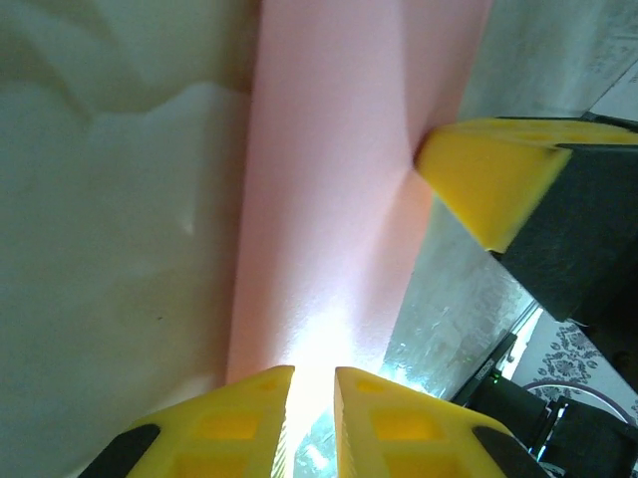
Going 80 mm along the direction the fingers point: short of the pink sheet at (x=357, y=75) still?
nope
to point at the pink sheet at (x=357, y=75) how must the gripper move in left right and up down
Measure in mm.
right by 10 mm; up by 67 mm
